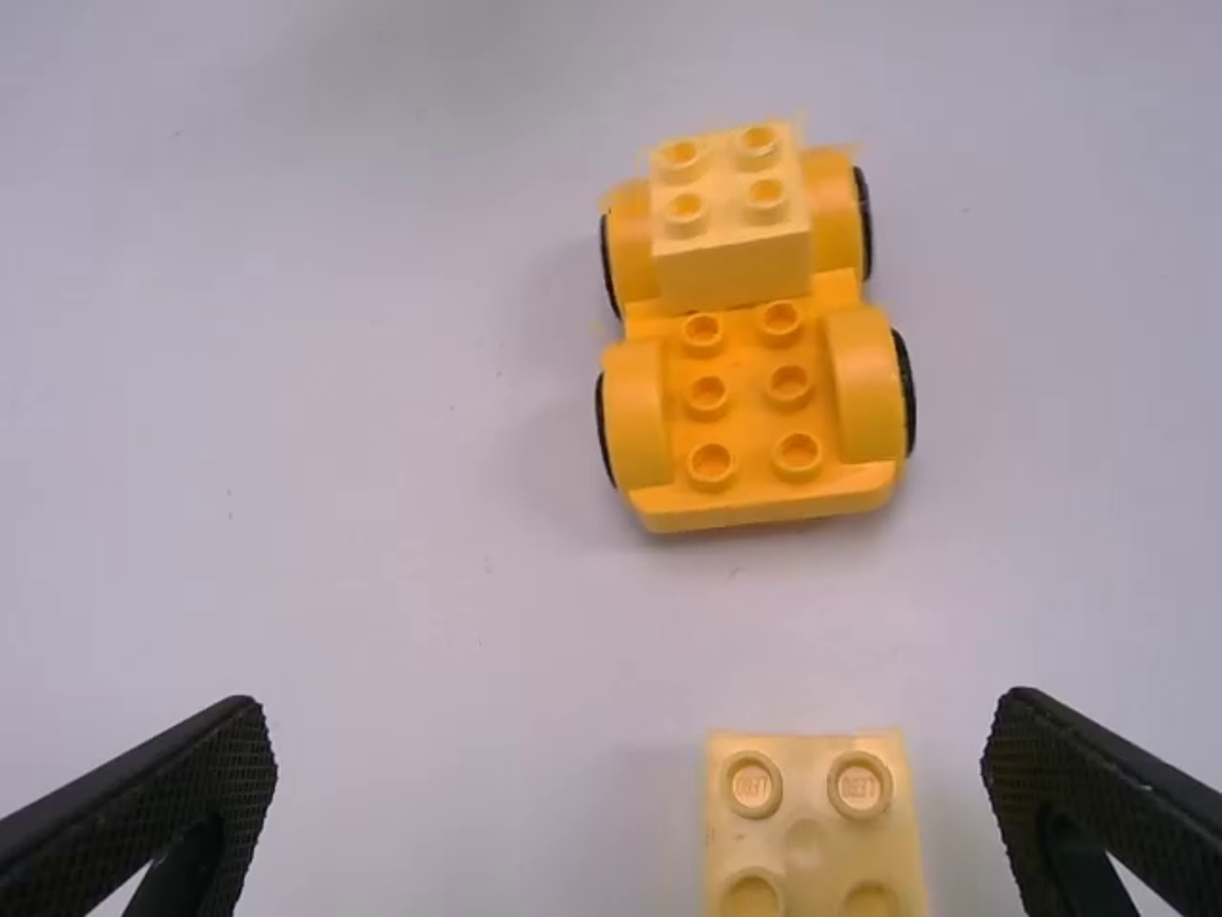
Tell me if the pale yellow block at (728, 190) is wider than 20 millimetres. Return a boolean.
True

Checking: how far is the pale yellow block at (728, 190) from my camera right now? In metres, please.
It's 0.156 metres away.

